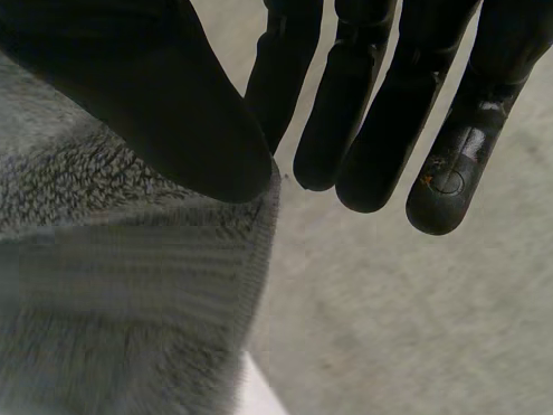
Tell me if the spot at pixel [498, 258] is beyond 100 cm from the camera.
No
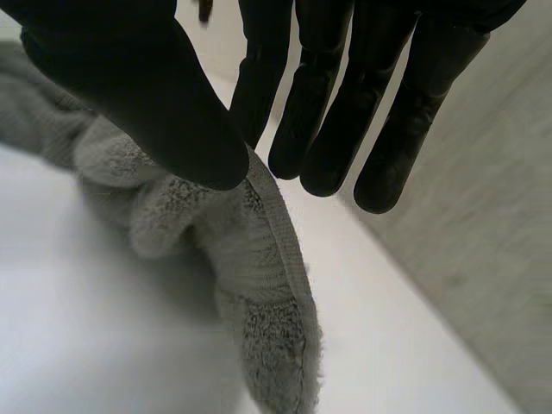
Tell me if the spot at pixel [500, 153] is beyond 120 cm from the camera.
No
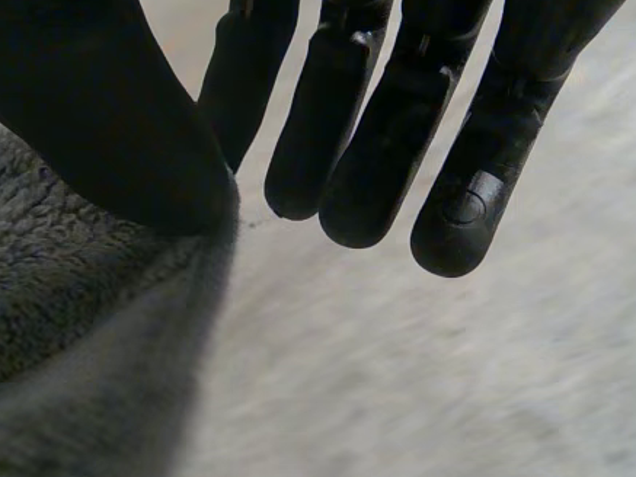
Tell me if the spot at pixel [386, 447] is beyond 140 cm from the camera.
No
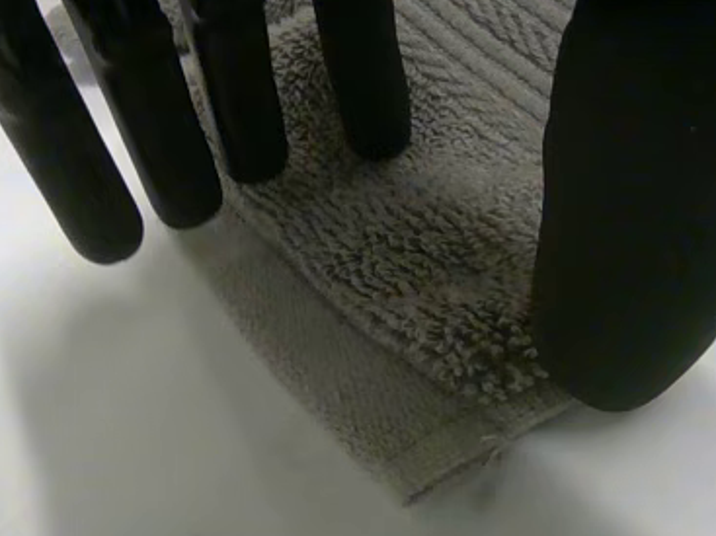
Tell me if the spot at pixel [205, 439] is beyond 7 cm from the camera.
Yes
